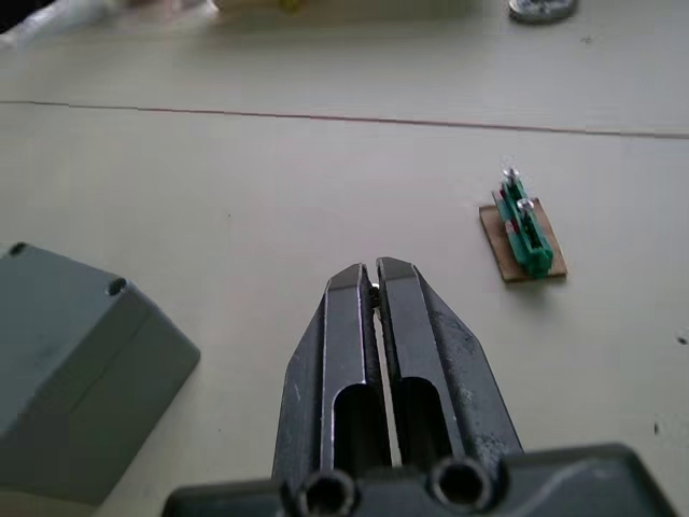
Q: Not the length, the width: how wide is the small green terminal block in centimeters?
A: 1.3cm.
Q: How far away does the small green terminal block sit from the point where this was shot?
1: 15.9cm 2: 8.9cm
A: 1
